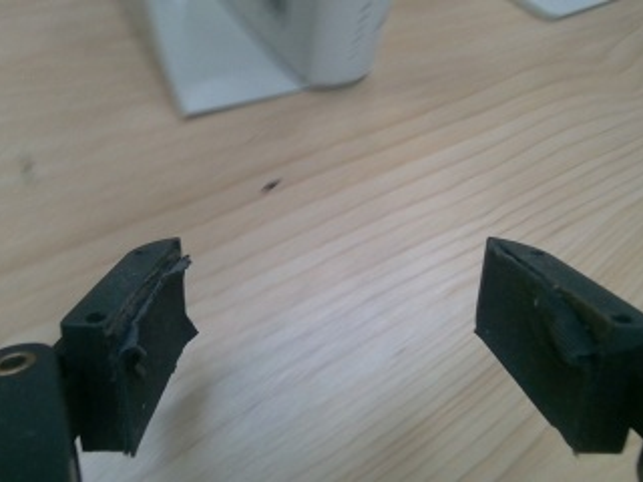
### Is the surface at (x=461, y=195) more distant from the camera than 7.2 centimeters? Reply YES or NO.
YES

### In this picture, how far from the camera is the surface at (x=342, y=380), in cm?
Maybe 13.0 centimeters.

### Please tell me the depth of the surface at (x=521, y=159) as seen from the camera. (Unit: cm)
I'd say 19.6 centimeters.

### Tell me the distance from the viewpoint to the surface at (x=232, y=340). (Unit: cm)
13.1 centimeters.

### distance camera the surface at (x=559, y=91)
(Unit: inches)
Approximately 9.1 inches.

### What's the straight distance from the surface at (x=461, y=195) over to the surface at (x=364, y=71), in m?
Looks like 0.076 meters.

